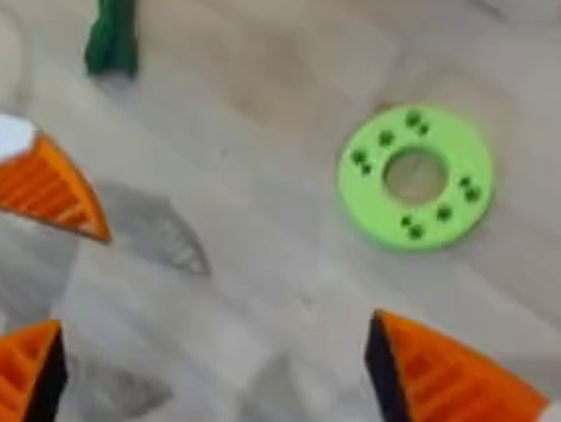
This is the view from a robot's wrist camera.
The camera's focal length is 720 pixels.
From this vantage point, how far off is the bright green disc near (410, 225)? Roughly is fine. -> I'd say 43 centimeters.
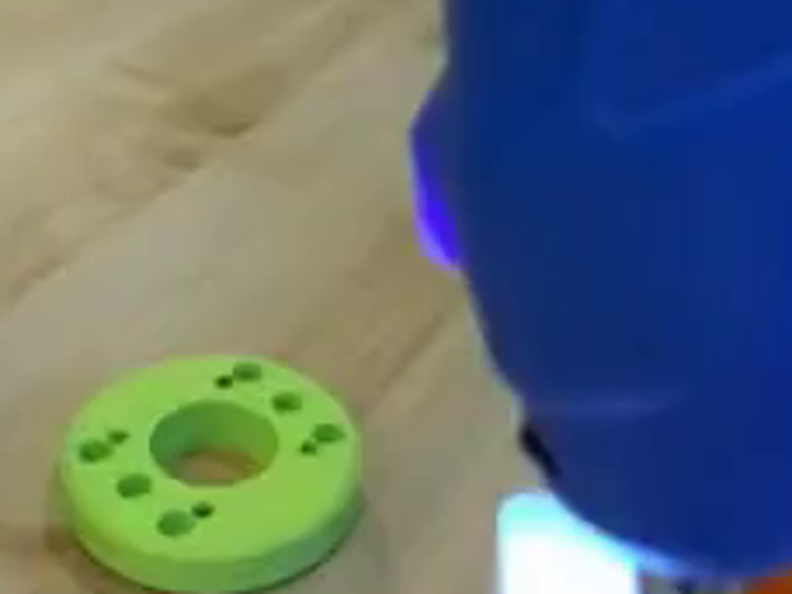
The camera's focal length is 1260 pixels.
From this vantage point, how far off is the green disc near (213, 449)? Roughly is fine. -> I'd say 40 centimeters.
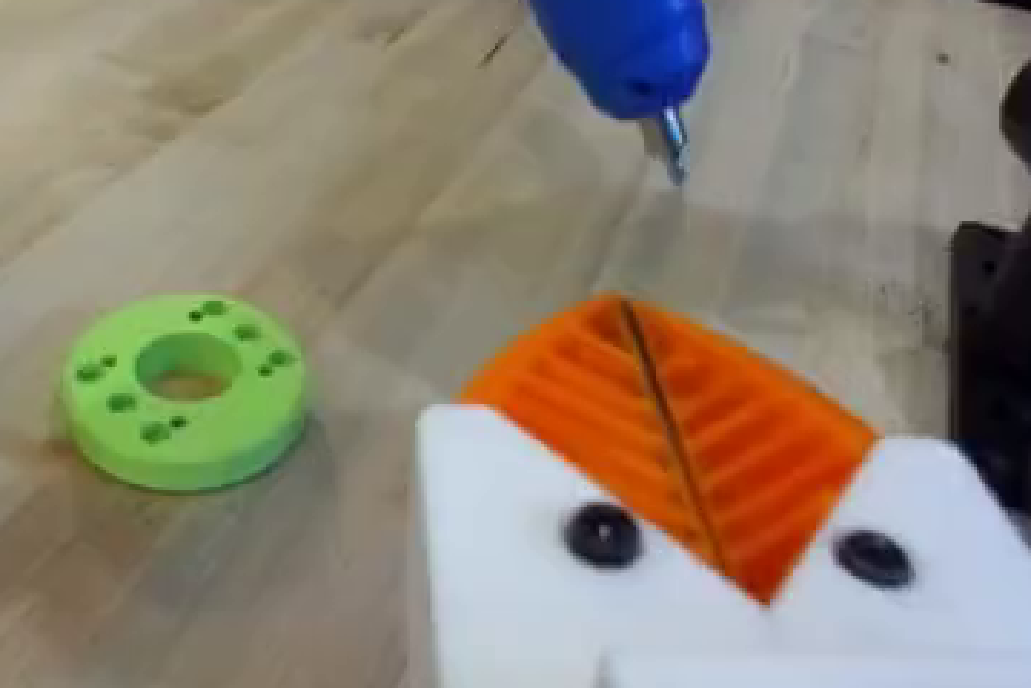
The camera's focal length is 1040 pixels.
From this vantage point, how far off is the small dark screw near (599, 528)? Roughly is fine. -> I'd say 11 centimeters.
